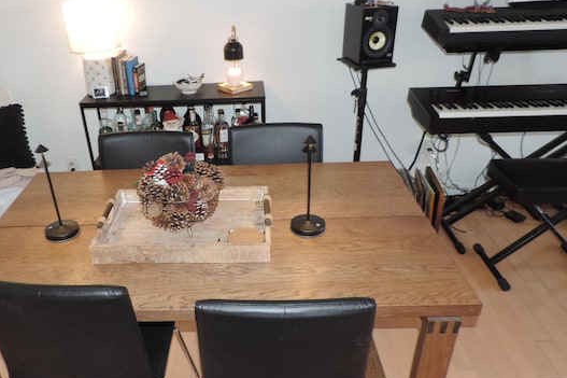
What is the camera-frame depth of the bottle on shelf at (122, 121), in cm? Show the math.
Edges: (119, 107), (122, 132)
Physical size across the line of sight ≈ 16.1 cm
Apparent size = √((122 - 119)² + (132 - 107)²) = 25 px
Focal length ≈ 500 px
Depth = focal length · physical size / apparent size = 500 · 16.1 / 25 = 322.0 cm
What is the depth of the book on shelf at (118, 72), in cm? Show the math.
Edges: (121, 49), (118, 94)
Physical size across the line of sight ≈ 27.5 cm
Apparent size = √((121 - 118)² + (94 - 49)²) = 45 px
Depth = focal length · physical size / apparent size = 500 · 27.5 / 45 = 305.6 cm
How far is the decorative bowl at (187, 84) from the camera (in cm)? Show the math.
Edges: (174, 84), (202, 81)
Physical size across the line of sight ≈ 17.6 cm
Apparent size = √((202 - 174)² + (84 - 81)²) = 28 px
Depth = focal length · physical size / apparent size = 500 · 17.6 / 28 = 314.3 cm
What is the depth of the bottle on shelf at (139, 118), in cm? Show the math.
Edges: (136, 108), (139, 130)
Physical size across the line of sight ≈ 14.3 cm
Apparent size = √((139 - 136)² + (130 - 108)²) = 22 px
Depth = focal length · physical size / apparent size = 500 · 14.3 / 22 = 325.0 cm
